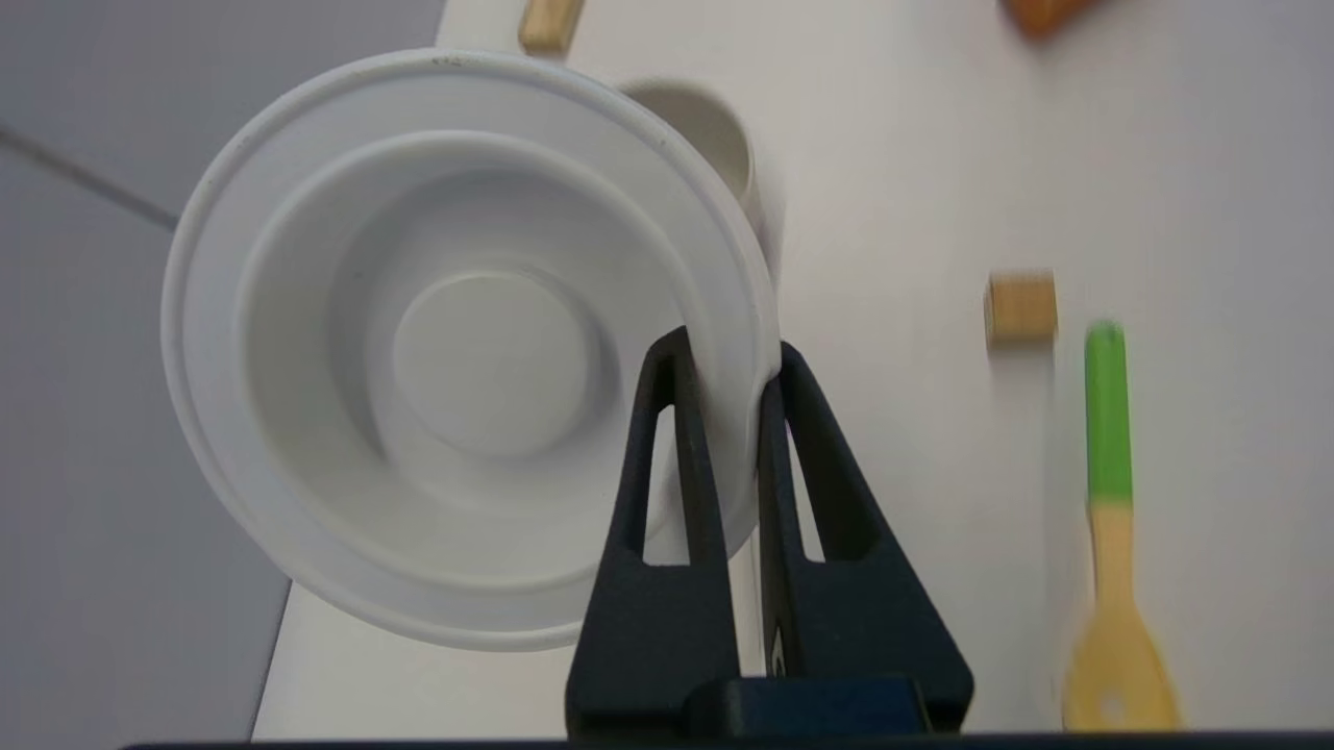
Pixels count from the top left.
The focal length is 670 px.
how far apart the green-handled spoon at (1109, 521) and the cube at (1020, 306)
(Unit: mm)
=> 100 millimeters.
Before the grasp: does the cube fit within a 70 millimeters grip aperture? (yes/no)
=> Yes.
